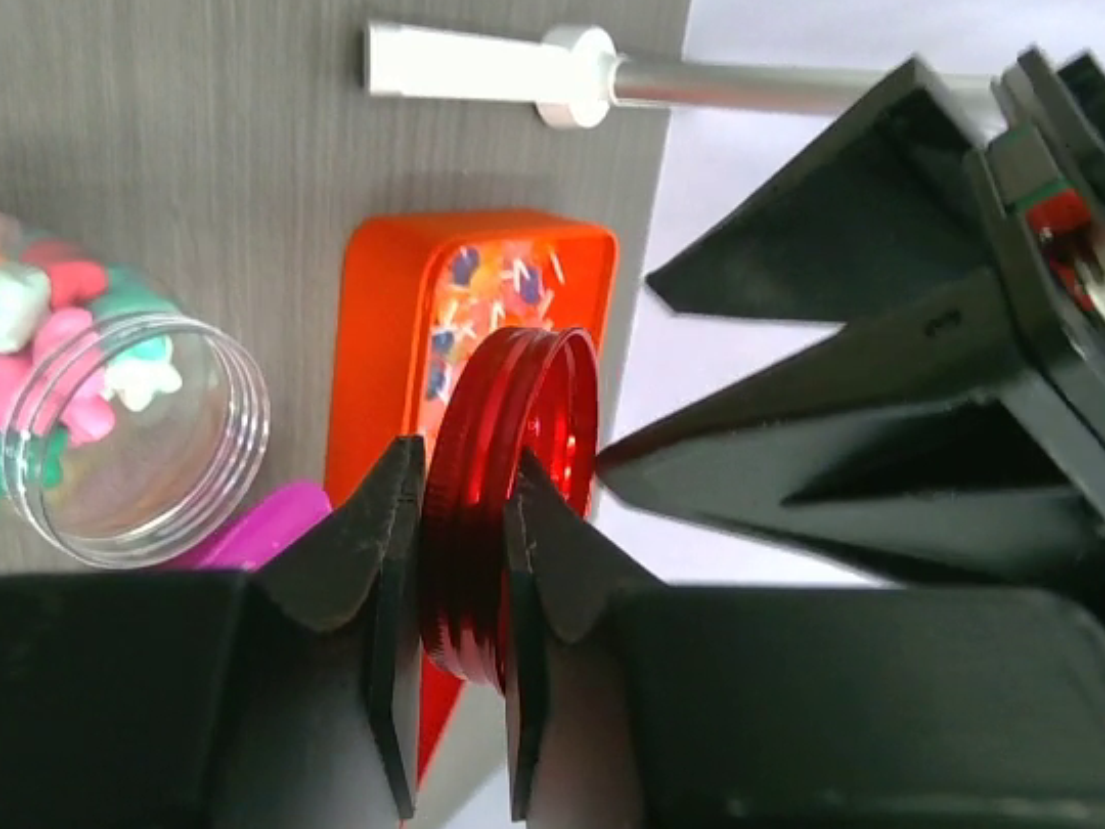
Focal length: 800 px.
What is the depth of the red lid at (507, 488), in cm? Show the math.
Actual size: about 5.7 cm
Opposite edges: (464, 675), (545, 332)
Apparent size = sqrt((545 - 464)^2 + (675 - 332)^2) = 352 px
Depth = focal length * actual size / apparent size = 800 * 5.7 / 352 = 13.0 cm
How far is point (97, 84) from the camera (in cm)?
27.6
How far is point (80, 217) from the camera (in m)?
0.29
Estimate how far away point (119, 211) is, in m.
0.30
